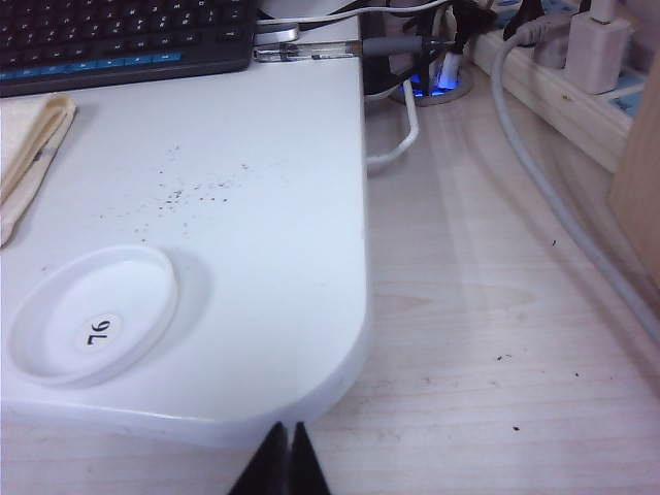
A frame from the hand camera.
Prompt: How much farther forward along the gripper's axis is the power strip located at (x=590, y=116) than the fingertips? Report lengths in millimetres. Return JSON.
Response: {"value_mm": 238}

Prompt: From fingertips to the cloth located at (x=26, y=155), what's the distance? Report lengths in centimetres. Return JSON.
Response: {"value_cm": 27.0}

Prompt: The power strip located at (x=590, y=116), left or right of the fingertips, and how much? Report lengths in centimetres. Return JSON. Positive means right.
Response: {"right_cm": 16.5}

